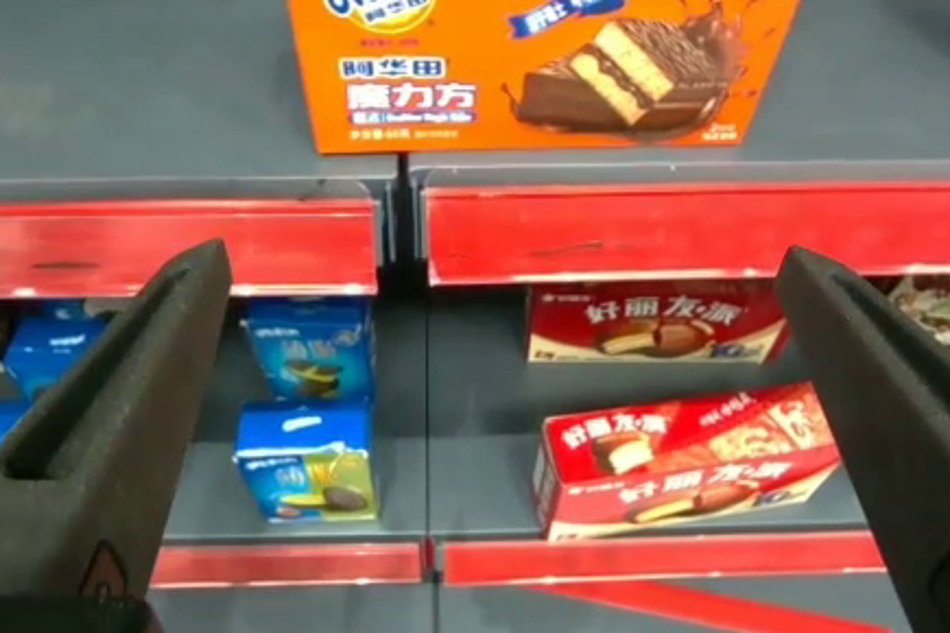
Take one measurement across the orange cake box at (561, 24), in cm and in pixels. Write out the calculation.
Actual size: about 17.9 cm
Edge pixels: (293, 24), (789, 24)
Size in pixels = 789 - 293 = 496 px
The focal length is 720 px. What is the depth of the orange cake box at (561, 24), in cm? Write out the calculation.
Depth = focal length * actual size / size in pixels = 720 * 17.9 / 496 = 26.0 cm
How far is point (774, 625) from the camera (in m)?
0.886
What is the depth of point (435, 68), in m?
0.270
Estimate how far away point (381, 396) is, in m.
0.704
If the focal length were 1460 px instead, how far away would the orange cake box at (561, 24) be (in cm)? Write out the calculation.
Depth = focal length * actual size / size in pixels = 1460 * 17.9 / 496 = 52.7 cm
